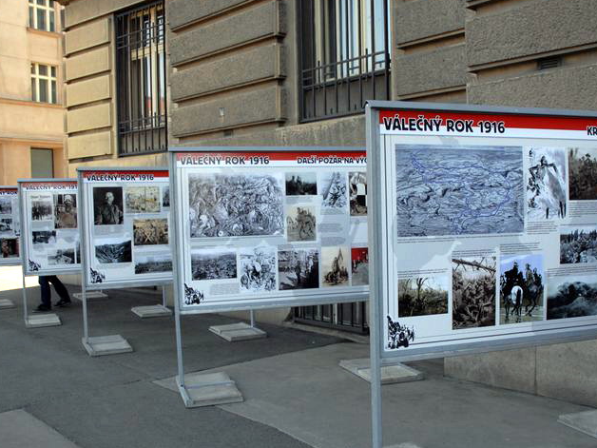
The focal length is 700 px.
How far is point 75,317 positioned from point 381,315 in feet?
26.1

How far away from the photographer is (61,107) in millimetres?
37055

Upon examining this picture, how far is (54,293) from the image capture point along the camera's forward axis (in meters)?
14.2

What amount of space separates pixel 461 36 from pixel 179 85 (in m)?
5.93

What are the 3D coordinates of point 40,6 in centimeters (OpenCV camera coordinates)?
(-1332, -1125, 3681)

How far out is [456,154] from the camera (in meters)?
4.30

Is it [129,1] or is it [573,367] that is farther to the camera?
[129,1]

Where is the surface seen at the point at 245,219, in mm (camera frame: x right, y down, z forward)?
(-474, -43, 6359)

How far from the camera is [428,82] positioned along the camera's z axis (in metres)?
7.37

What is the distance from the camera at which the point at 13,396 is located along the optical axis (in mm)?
6385

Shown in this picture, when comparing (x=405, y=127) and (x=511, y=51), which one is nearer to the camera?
(x=405, y=127)

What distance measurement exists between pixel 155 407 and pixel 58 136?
3312 cm

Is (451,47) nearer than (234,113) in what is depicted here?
Yes

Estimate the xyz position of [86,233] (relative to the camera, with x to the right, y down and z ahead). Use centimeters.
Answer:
(-253, 11, 851)

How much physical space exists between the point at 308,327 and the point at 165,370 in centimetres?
265

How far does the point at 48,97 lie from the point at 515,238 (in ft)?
118

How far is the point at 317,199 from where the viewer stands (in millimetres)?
6556

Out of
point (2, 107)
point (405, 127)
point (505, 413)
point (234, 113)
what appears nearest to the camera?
point (405, 127)

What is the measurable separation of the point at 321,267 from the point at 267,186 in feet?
3.00

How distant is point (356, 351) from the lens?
7.99 metres

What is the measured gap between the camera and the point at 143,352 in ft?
27.0

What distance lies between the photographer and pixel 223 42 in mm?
10648

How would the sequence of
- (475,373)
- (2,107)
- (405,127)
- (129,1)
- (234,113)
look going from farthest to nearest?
(2,107), (129,1), (234,113), (475,373), (405,127)
